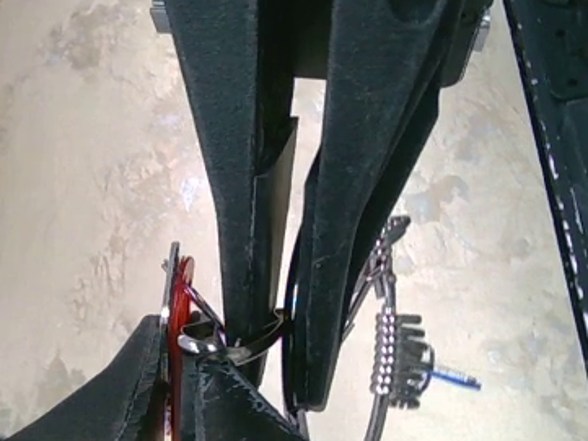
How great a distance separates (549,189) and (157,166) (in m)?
0.331

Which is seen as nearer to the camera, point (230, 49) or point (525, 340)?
point (230, 49)

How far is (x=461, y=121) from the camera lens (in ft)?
1.645

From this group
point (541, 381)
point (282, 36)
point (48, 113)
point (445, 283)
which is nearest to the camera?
point (282, 36)

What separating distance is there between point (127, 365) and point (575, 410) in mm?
396

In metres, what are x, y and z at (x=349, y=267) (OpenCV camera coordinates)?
(0.009, 0.008, 0.112)

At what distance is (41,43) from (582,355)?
606mm

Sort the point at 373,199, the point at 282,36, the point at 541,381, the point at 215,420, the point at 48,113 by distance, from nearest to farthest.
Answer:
1. the point at 215,420
2. the point at 282,36
3. the point at 373,199
4. the point at 541,381
5. the point at 48,113

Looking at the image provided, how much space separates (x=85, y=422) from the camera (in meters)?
0.082

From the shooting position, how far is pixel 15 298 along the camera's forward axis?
609mm

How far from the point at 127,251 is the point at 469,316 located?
0.989ft

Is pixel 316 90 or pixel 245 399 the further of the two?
pixel 316 90

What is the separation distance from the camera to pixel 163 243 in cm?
56.5

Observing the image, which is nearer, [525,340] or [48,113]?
[525,340]

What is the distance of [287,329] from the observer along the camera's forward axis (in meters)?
0.119

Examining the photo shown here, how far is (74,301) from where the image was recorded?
58.3cm

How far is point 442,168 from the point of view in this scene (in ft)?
1.635

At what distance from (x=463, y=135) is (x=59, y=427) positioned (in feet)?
1.496

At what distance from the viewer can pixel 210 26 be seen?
0.096 m

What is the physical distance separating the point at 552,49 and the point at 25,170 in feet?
1.657

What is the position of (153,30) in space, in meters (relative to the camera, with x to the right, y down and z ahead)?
(-0.143, -0.194, 0.632)

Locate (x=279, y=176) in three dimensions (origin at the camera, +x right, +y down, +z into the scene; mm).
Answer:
(-3, -8, 118)

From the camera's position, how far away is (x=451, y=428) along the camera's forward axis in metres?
0.451
